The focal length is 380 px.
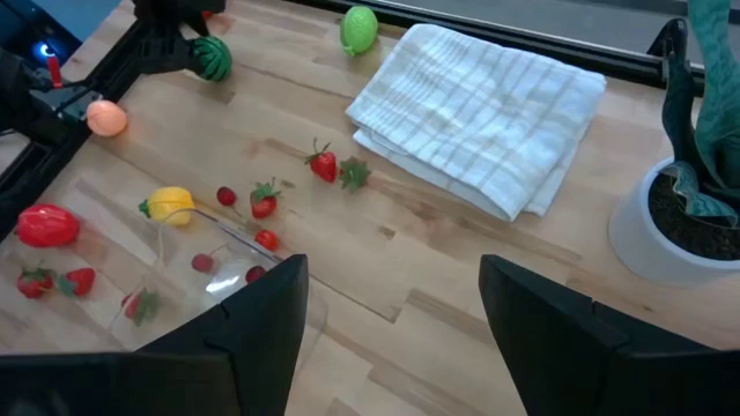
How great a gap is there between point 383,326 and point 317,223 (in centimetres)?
14.0

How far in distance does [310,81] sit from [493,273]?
48.6cm

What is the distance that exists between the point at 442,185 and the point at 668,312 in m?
0.236

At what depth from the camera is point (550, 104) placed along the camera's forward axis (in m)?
0.396

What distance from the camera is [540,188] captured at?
1.244 feet

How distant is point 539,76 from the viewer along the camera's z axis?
0.409 m

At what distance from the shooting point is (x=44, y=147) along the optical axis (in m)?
0.574

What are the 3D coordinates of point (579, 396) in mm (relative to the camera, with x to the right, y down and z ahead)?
(38, 34, 66)

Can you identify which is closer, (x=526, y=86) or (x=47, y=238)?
(x=526, y=86)

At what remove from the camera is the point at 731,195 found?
239 mm

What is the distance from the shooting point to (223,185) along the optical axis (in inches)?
19.41

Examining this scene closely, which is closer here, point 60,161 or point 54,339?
point 54,339

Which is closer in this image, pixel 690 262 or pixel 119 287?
pixel 690 262

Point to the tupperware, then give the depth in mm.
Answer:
(221, 277), 441 mm

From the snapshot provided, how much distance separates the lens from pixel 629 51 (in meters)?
0.425

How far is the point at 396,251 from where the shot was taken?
1.332 ft

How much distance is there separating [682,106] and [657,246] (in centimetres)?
11.3

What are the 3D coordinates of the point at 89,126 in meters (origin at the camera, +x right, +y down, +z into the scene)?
(-0.414, -0.120, 0.552)
